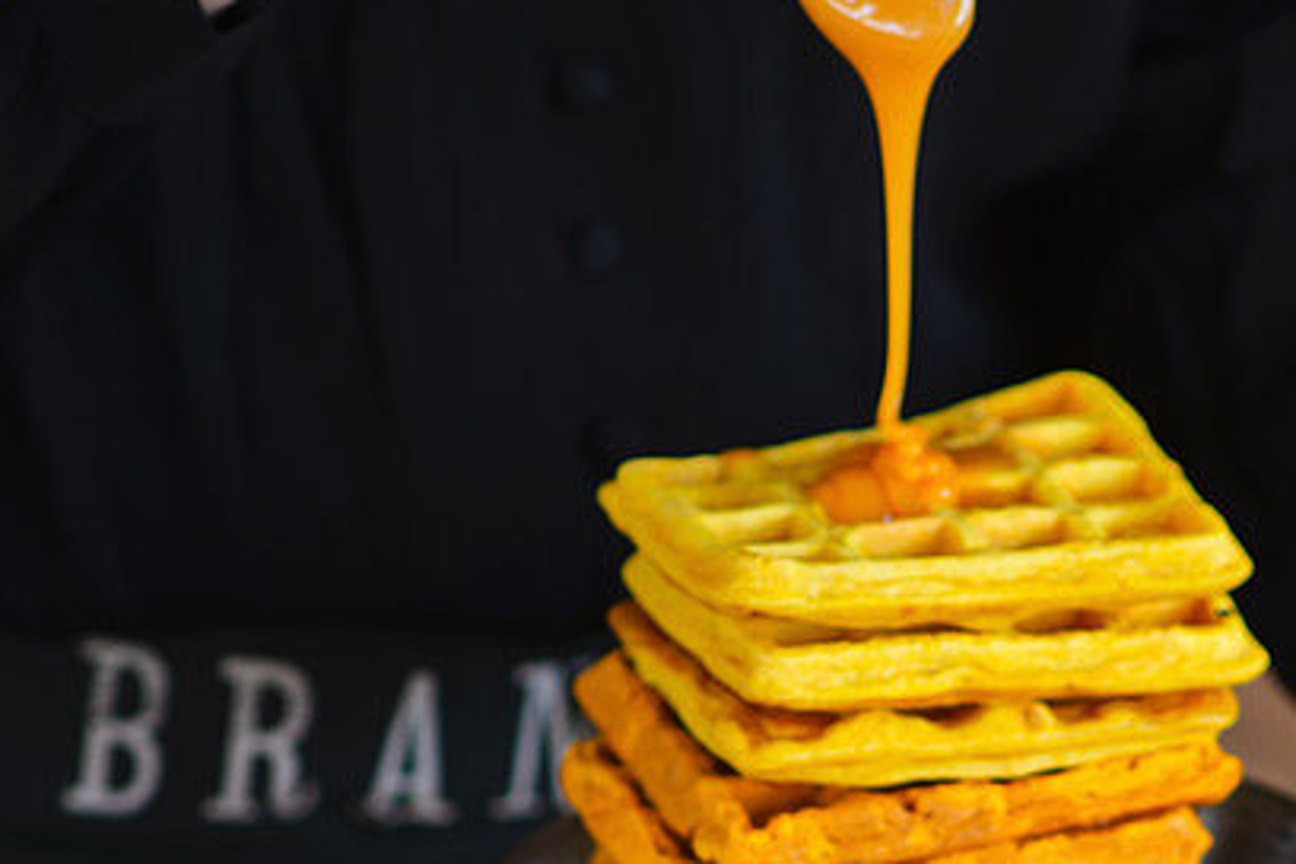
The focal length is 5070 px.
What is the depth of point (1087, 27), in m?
1.321
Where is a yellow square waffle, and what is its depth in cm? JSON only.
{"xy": [868, 817], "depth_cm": 95.6}
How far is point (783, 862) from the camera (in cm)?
95.2
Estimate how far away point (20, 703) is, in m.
1.297
